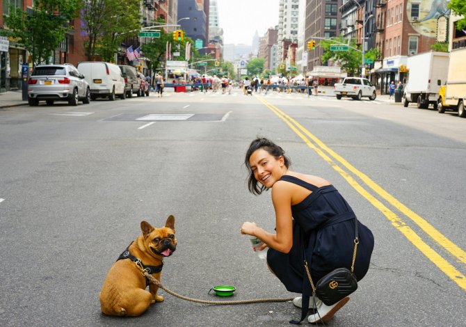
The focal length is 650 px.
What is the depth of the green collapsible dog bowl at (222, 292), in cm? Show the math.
Opposite edges: (209, 291), (235, 291)
Real size: about 18.5 cm
Size in the image = 235 - 209 = 26 px
Distance = focal length * real size / size in the image = 650 * 18.5 / 26 = 462.5 cm
